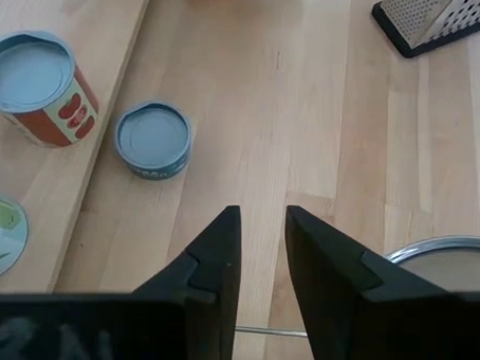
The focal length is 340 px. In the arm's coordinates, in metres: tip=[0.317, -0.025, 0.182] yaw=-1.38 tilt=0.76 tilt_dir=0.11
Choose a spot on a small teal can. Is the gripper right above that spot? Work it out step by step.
Small teal can: at (152, 132)
Where the gripper would land: (227, 280)
Gap right in the picture: about -0.068 m
Gap up in the picture: about 0.121 m
Picture right, in the arm's axes = (cos(yaw), sin(yaw)) = (cos(-1.38), sin(-1.38)) = (0.190, -0.982)
Picture up, in the arm's axes = (-sin(yaw), cos(yaw)) = (0.982, 0.190)
Move = gap right * picture right + gap up * picture up = -0.068 * (0.190, -0.982) + 0.121 * (0.982, 0.190) = (0.106, 0.090) m
Target = tip + move = (0.317, -0.025) + (0.106, 0.090) = (0.423, 0.065) m
Length of the move = sqrt(0.106^2 + 0.090^2) = 0.139 m
Lined up (within 0.02 m)? 0.139 >= 0.02, so no
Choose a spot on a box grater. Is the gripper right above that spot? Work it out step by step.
Box grater: at (431, 11)
Where the gripper would land: (227, 280)
Gap right in the picture: about 0.196 m
Gap up in the picture: about 0.249 m
Picture right, in the arm's axes = (cos(yaw), sin(yaw)) = (cos(-1.38), sin(-1.38)) = (0.190, -0.982)
Picture up, in the arm's axes = (-sin(yaw), cos(yaw)) = (0.982, 0.190)
Move = gap right * picture right + gap up * picture up = 0.196 * (0.190, -0.982) + 0.249 * (0.982, 0.190) = (0.282, -0.145) m
Target = tip + move = (0.317, -0.025) + (0.282, -0.145) = (0.599, -0.170) m
Length of the move = sqrt(0.282^2 + (-0.145)^2) = 0.317 m
Lined up (within 0.02 m)? 0.317 >= 0.02, so no
